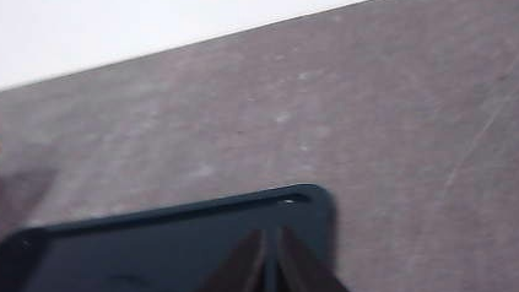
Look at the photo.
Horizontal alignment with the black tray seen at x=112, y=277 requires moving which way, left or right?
left

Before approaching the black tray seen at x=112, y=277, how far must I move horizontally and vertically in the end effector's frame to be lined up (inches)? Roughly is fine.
4 left / 6 down

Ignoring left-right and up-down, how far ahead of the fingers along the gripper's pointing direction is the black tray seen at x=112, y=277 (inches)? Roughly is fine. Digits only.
8

